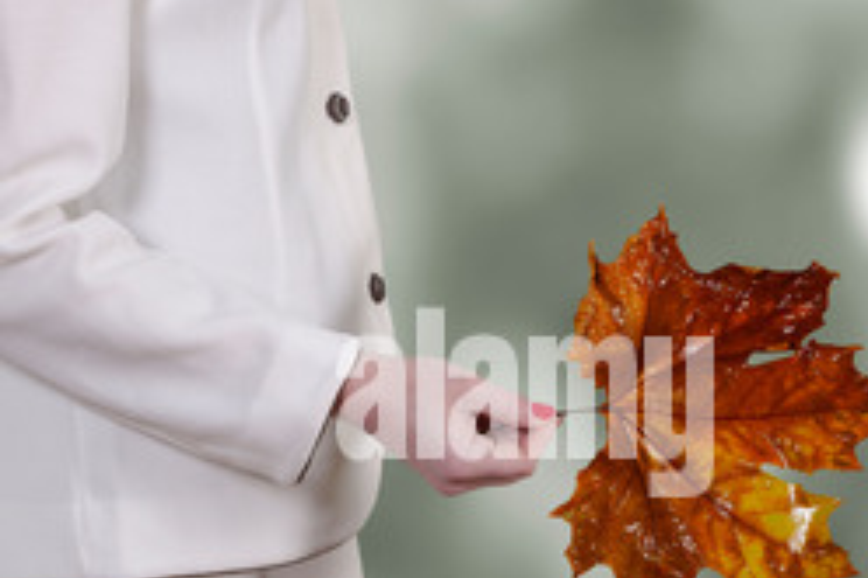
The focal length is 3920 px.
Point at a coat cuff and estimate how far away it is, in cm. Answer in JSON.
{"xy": [299, 397], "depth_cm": 255.5}
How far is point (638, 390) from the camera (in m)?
2.807
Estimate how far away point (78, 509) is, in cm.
263.7
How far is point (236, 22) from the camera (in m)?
2.664
